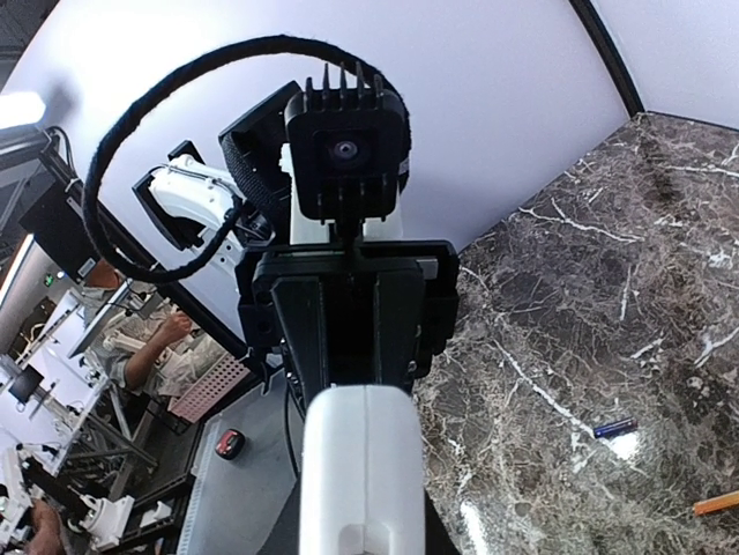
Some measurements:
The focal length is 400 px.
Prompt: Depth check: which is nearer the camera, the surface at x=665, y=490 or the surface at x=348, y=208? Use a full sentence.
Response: From the camera's viewpoint, the closer of the surface at x=665, y=490 and the surface at x=348, y=208 is the surface at x=348, y=208.

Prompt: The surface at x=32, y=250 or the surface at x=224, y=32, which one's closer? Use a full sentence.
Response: Weighing the surface at x=224, y=32 against the surface at x=32, y=250 for camera distance, the nearer is the surface at x=224, y=32.

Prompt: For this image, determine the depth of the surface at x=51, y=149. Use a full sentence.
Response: From the lens, the surface at x=51, y=149 is about 61.0 cm away.

